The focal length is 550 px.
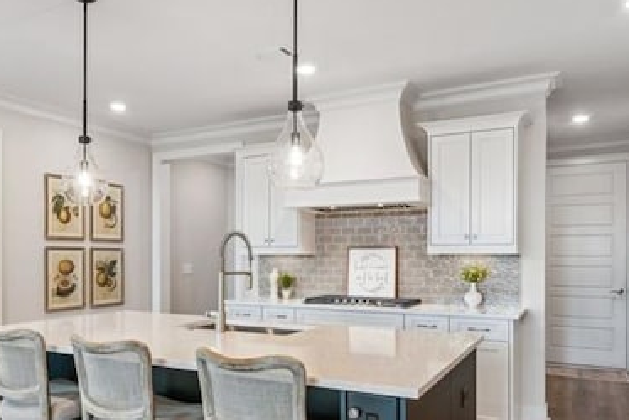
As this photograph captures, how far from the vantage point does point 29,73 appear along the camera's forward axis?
13.4 ft

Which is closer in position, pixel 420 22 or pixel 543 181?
pixel 420 22

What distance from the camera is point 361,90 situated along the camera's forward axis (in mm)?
4529

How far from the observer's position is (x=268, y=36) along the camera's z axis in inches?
139

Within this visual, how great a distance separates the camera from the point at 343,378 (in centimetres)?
178

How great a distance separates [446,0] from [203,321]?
7.35ft

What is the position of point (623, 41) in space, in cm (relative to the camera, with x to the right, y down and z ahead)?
(189, -102, 368)

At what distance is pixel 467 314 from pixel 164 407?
7.84 ft

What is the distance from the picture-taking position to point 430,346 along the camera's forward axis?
2.38 m

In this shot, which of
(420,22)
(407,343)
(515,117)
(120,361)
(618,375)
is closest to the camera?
(120,361)

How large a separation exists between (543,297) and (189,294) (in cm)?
422

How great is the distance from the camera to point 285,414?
172 centimetres

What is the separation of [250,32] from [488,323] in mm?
2504

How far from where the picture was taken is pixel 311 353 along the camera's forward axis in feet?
7.20

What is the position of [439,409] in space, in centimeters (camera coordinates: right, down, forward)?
(46, 73, 199)

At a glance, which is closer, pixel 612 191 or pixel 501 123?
pixel 501 123

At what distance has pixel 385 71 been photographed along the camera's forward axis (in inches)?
165

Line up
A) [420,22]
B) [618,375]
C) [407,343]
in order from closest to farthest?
[407,343] → [420,22] → [618,375]

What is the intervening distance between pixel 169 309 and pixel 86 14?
147 inches

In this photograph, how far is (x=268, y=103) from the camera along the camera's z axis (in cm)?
501

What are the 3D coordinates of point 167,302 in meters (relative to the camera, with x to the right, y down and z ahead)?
(-1.67, 1.05, 6.04)

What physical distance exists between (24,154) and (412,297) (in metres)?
3.64

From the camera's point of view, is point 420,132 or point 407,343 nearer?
point 407,343
